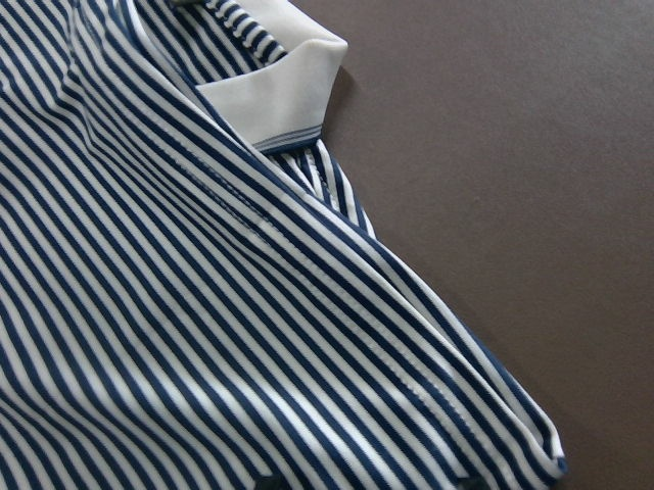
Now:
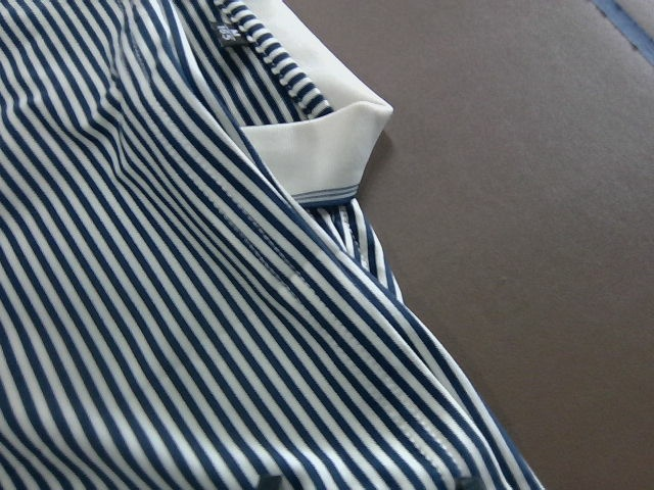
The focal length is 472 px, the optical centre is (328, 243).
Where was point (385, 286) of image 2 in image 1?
[355, 223]
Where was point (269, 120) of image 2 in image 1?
[228, 75]
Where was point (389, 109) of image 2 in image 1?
[343, 44]
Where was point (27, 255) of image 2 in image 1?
[16, 236]
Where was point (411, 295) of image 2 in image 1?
[383, 228]
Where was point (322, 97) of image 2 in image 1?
[276, 43]
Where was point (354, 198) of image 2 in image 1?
[318, 139]
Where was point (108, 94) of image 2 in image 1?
[69, 71]
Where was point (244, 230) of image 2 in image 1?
[208, 182]
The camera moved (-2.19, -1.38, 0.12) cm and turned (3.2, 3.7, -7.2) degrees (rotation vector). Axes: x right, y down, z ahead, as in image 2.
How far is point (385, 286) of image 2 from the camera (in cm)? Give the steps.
Match in image 1: (355, 223)
Lens distortion: small
Without the rotation = (355, 223) rotated by (-3.2, -3.7, 7.2) degrees = (325, 251)
Shift in x = 325 - 385 = -60 px
Pixels from centre = 325 - 328 = -3 px
Depth = (focal length × move right - pixels from centre × move ahead) / shift = (472 × (-2.19) - (-3) × 0.12) / (-60) = (-1033.68 - (-0.36)) / (-60) = -1033.32 / (-60) = 17.2 cm
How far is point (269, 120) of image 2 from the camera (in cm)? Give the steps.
Match in image 1: (228, 75)
Lens distortion: small
Without the rotation = (228, 75) rotated by (-3.2, -3.7, 7.2) degrees = (218, 89)
Shift in x = 218 - 269 = -51 px
Pixels from centre = 218 - 328 = -110 px
Depth = (focal length × move right - pixels from centre × move ahead) / shift = (472 × (-2.19) - (-110) × 0.12) / (-51) = (-1033.68 - (-13.2)) / (-51) = -1020.48 / (-51) = 20.0 cm
